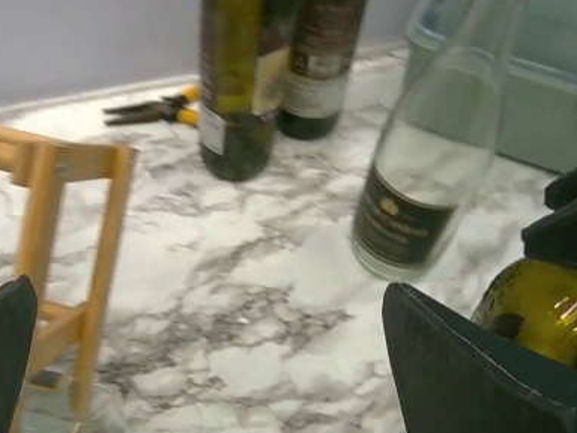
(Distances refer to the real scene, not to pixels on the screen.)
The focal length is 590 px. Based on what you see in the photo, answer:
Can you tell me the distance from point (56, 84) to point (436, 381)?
23.77 inches

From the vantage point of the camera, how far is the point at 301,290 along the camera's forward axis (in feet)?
1.655

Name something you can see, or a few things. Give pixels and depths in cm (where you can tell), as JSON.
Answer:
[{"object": "held bottle", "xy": [576, 322], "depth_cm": 25.4}, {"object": "clear empty bottle", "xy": [441, 142]}]

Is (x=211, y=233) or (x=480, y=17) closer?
(x=480, y=17)

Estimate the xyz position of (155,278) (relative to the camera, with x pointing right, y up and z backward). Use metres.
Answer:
(-0.113, -0.053, -0.492)

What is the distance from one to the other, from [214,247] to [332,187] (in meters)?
0.139

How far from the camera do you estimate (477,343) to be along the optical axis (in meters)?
0.104

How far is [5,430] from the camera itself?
0.125 m

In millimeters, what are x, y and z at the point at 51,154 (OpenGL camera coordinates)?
(-103, 27, -248)

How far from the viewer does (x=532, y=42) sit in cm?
54.4

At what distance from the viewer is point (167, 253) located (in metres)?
0.511

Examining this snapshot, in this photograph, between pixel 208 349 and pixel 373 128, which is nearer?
pixel 208 349

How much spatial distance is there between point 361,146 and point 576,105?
0.655 feet

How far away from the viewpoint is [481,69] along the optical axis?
379 millimetres

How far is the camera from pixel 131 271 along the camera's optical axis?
0.495 meters

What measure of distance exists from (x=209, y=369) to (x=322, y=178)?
9.11 inches

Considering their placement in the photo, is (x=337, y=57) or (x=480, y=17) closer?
(x=480, y=17)

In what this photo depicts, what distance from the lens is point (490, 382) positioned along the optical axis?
9.1 centimetres
